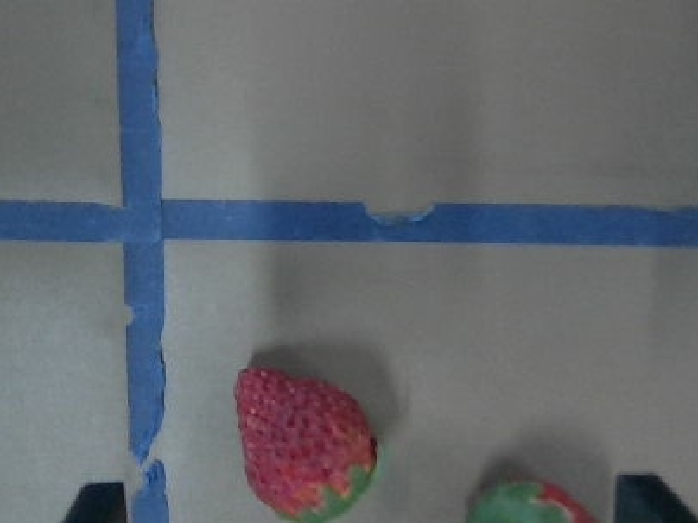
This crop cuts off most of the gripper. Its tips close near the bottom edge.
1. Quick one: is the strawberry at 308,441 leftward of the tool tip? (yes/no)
yes
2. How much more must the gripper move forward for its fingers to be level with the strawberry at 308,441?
Roughly 20 millimeters.
